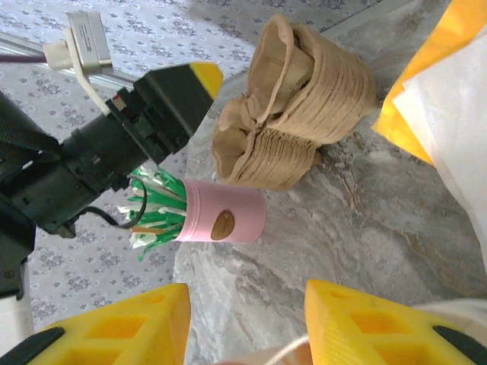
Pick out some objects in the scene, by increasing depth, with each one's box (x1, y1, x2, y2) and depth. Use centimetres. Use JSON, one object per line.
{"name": "white paper sheet", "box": [394, 27, 487, 271], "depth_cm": 25.5}
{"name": "orange envelope", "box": [372, 0, 487, 164], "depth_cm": 26.1}
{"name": "brown fabric basket", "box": [212, 14, 377, 190], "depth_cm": 30.1}
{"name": "green white plastic straw", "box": [119, 167, 186, 261], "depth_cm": 45.5}
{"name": "pink cylindrical container", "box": [176, 179, 266, 243], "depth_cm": 47.7}

